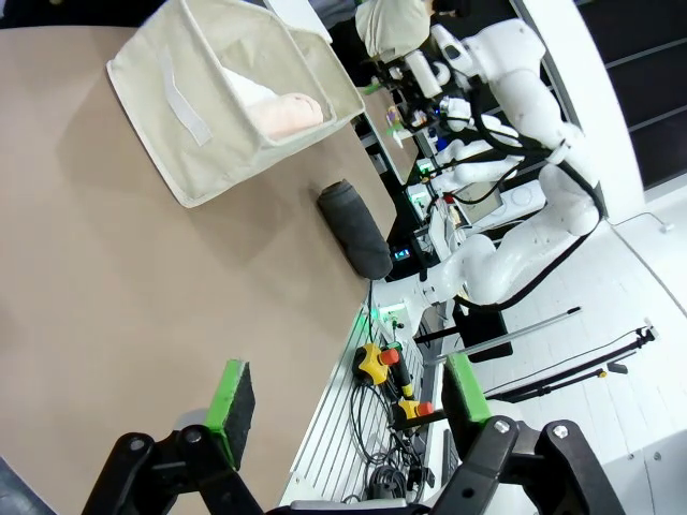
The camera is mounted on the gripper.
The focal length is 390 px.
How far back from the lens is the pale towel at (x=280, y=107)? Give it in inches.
Looks like 18.9 inches.
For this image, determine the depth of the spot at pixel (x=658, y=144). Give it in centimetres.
The camera is 328.8 centimetres from the spot at pixel (x=658, y=144).
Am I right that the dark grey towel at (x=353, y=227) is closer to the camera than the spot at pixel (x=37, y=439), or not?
No.
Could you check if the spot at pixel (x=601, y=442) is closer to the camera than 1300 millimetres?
No.
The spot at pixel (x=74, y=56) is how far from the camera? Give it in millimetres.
322 millimetres or so.
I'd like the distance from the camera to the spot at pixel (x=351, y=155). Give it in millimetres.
The camera is 1046 millimetres from the spot at pixel (x=351, y=155).
